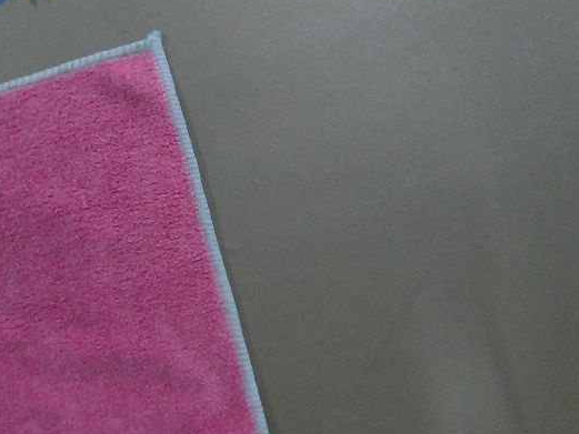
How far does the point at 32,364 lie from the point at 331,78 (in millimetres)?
207

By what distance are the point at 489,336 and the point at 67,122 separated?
0.232 metres

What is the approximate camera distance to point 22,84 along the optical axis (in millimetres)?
269

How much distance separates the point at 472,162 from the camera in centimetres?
24.2

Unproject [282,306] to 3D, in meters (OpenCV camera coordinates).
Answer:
(-0.003, 0.043, 0.247)

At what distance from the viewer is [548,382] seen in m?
0.232

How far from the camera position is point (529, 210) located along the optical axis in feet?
0.779

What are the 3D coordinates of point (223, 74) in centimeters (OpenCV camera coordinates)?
(-3.3, -7.2, 25.8)

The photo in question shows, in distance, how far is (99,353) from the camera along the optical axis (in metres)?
0.252

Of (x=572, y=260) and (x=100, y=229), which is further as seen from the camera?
(x=100, y=229)

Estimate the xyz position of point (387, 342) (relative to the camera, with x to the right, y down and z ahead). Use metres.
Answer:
(0.046, 0.059, 0.241)

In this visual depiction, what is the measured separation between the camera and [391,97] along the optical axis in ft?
0.813

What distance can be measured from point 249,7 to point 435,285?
0.540 feet

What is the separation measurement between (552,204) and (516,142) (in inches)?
1.29

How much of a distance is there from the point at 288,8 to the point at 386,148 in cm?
8.6

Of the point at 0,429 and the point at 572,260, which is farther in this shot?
the point at 0,429

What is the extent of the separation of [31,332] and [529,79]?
0.891 feet

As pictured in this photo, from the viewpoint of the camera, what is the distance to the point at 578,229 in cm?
23.5

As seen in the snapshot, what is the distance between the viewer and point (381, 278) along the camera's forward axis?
0.797ft

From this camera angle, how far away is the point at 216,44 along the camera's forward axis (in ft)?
0.852
